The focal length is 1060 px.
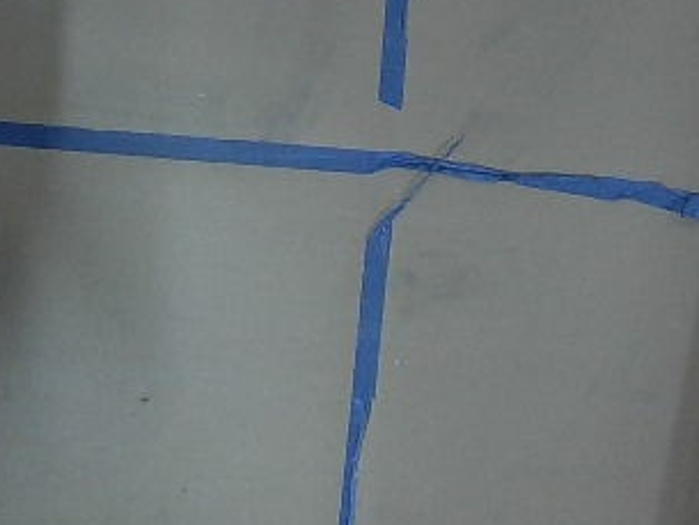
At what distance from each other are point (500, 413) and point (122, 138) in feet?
0.64

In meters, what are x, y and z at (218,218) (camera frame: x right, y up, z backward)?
(-0.054, 0.018, -0.436)

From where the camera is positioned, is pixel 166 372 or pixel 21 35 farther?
pixel 166 372

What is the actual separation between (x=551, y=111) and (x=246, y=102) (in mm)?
123

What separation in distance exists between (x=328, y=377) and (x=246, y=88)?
125mm

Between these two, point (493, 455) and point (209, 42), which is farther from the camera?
point (493, 455)

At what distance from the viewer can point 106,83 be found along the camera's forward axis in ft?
1.39

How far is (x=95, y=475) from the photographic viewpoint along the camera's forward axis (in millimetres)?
459

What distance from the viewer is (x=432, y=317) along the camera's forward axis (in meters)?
0.45

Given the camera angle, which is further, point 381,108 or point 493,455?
point 493,455

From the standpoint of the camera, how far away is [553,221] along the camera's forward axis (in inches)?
17.21

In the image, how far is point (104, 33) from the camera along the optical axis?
420mm

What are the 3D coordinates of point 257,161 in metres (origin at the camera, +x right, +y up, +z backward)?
(-0.037, 0.041, -0.431)

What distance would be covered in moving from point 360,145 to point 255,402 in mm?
117

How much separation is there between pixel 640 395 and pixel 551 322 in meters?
0.05

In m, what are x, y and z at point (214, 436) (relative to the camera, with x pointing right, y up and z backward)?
(-0.057, -0.073, -0.455)

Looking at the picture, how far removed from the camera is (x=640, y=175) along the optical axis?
1.421ft

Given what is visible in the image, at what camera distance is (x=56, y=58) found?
42.2cm

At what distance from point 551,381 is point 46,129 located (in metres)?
0.23

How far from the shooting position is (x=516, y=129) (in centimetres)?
42.9

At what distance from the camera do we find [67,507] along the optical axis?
462mm
